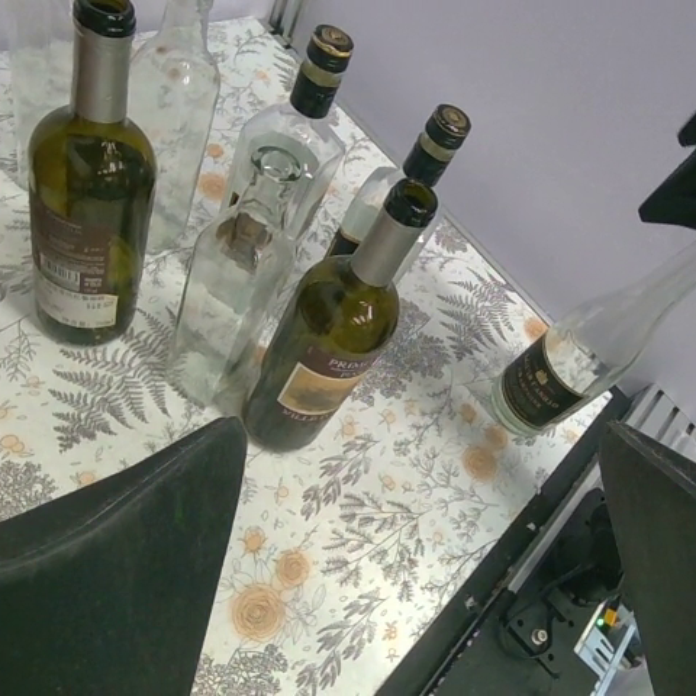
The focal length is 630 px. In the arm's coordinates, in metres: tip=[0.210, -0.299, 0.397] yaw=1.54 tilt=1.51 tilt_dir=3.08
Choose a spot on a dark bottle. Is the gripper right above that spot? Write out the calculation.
Dark bottle: at (441, 138)
Going straight down, the gripper lands at: (176, 675)
Gap right in the picture ≈ 0.064 m
Gap up in the picture ≈ 0.301 m
Picture right, in the arm's axes = (cos(yaw), sin(yaw)) = (cos(1.54), sin(1.54)) = (0.031, 1.000)
Picture up, in the arm's axes = (-sin(yaw), cos(yaw)) = (-1.000, 0.031)
Move = gap right · picture right + gap up · picture up = 0.064 · (0.031, 1.000) + 0.301 · (-1.000, 0.031) = (-0.299, 0.073) m
New position = tip + move = (0.210, -0.299) + (-0.299, 0.073) = (-0.089, -0.226) m
Distance to move = √((-0.299)² + 0.073²) = 0.308 m
Lined up (within 0.02 m)? 0.308 ≥ 0.02, so no
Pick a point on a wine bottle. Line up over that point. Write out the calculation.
Wine bottle: at (90, 166)
Going straight down, the gripper lands at: (176, 675)
Gap right in the picture ≈ -0.137 m
Gap up in the picture ≈ 0.239 m
Picture right, in the arm's axes = (cos(yaw), sin(yaw)) = (cos(1.54), sin(1.54)) = (0.031, 1.000)
Picture up, in the arm's axes = (-sin(yaw), cos(yaw)) = (-1.000, 0.031)
Move = gap right · picture right + gap up · picture up = -0.137 · (0.031, 1.000) + 0.239 · (-1.000, 0.031) = (-0.243, -0.130) m
New position = tip + move = (0.210, -0.299) + (-0.243, -0.130) = (-0.033, -0.429) m
Distance to move = √((-0.243)² + (-0.130)²) = 0.276 m
Lined up before moving (within 0.02 m)? 0.276 ≥ 0.02, so no
